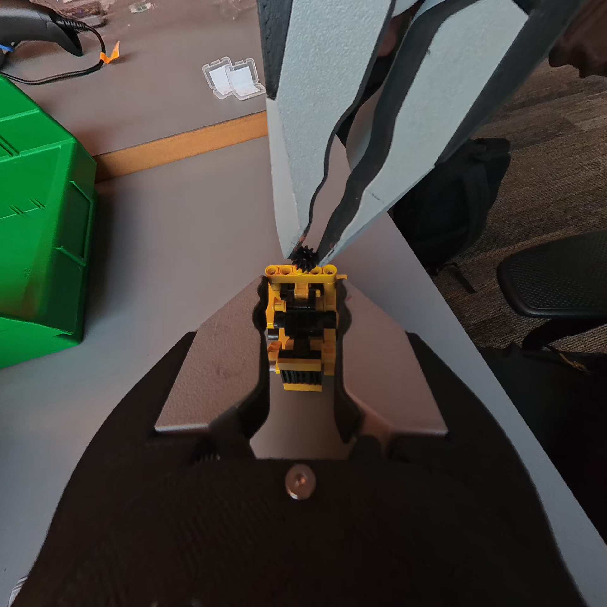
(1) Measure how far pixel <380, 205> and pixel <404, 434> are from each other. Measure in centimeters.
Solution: roughly 8.4cm
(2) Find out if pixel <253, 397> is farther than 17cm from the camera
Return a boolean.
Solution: false
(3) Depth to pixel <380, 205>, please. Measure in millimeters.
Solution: roughly 104mm
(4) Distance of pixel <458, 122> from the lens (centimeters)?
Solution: roughly 8.7cm
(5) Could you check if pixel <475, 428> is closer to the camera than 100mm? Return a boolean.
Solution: true
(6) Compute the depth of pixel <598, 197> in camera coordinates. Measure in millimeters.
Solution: roughly 1125mm
